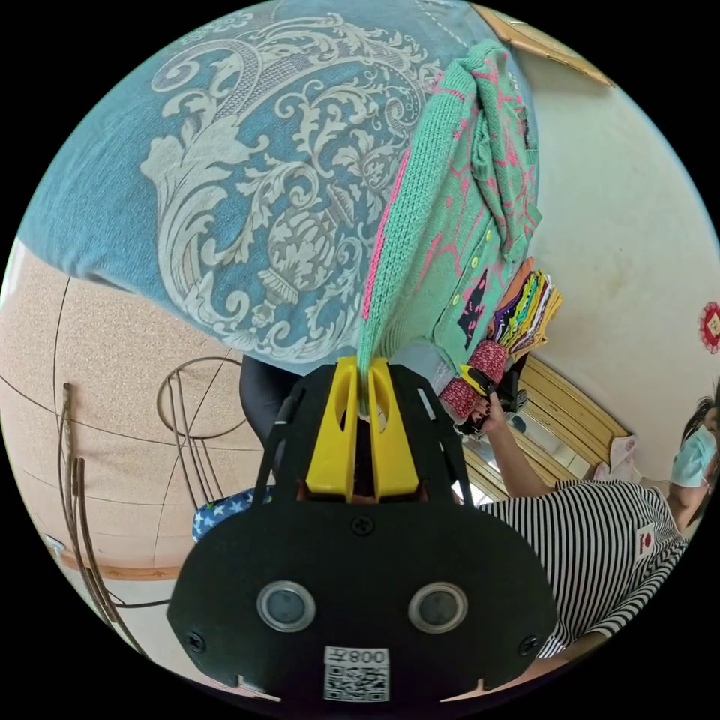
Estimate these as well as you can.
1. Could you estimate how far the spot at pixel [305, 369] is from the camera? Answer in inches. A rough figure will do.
12
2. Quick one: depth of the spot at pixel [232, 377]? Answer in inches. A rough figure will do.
42
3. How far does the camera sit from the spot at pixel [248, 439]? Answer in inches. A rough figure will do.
57
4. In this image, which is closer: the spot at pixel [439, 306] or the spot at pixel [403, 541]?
spot at pixel [403, 541]
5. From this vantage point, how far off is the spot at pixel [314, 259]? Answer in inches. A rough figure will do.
9
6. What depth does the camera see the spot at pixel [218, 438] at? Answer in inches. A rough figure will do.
48
